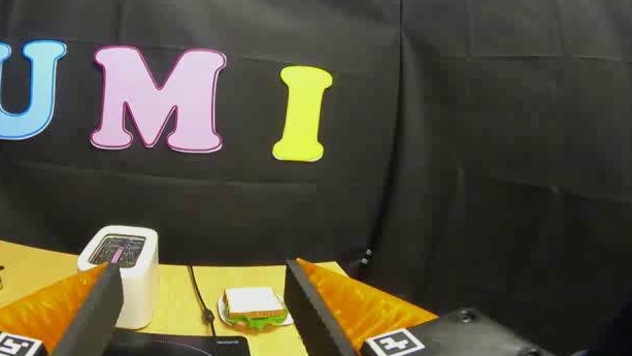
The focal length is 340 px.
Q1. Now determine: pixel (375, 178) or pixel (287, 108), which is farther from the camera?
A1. Of pixel (375, 178) and pixel (287, 108), the more distant from the viewpoint is pixel (375, 178).

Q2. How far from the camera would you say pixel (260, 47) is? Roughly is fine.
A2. Pixel (260, 47) has a depth from the camera of 905mm.

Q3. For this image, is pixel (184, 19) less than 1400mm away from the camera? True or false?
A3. True.

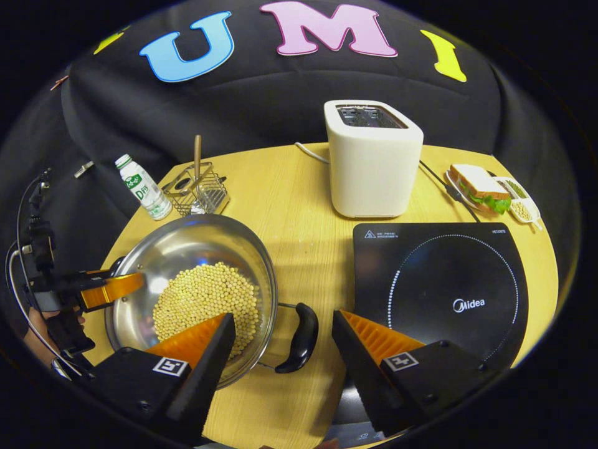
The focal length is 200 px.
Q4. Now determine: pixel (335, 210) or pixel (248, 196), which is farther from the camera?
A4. Of pixel (335, 210) and pixel (248, 196), the more distant from the viewpoint is pixel (248, 196).

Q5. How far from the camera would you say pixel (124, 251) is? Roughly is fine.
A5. Pixel (124, 251) has a depth from the camera of 365mm.

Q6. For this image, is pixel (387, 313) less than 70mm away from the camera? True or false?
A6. False.

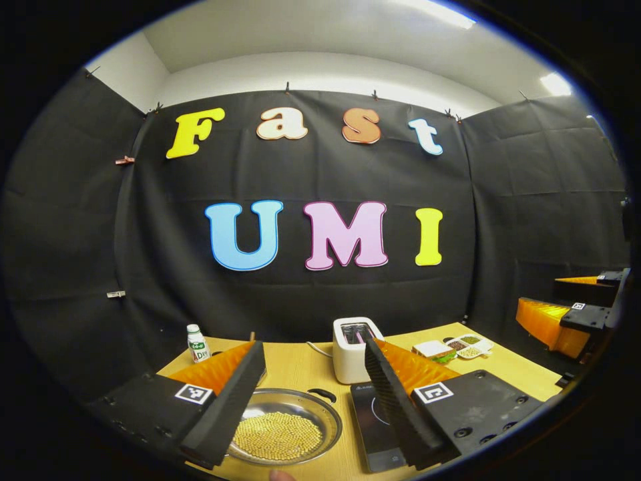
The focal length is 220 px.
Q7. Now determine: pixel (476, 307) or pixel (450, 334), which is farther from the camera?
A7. Of pixel (476, 307) and pixel (450, 334), the more distant from the viewpoint is pixel (476, 307).

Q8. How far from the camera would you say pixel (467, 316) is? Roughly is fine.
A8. Pixel (467, 316) has a depth from the camera of 931mm.

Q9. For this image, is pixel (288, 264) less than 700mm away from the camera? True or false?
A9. False.

